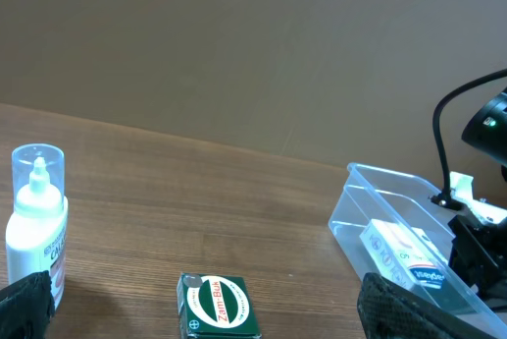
1. fingertips to the small green Zam-Buk box near (217, 315), forward component along the gripper's pointing direction only, in centimetres?
approximately 11.0cm
2. What move in the plane at right angles to the fingers makes the tool tip face the small green Zam-Buk box near (217, 315) head-on, in centimetres?
right by 0.8cm and down by 14.3cm
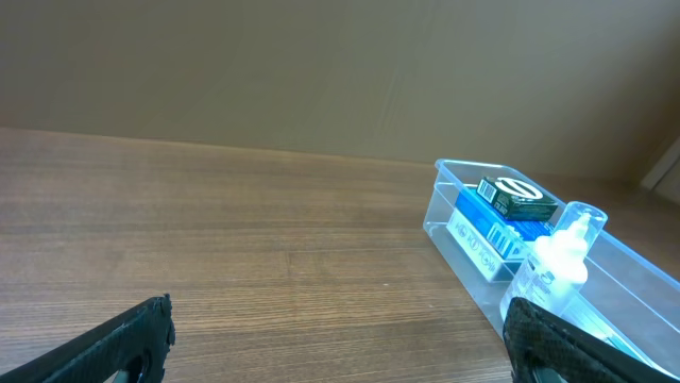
3. fingertips to the green box near (521, 202), forward component along the gripper's pointing direction only, in centimetres?
approximately 27.3cm
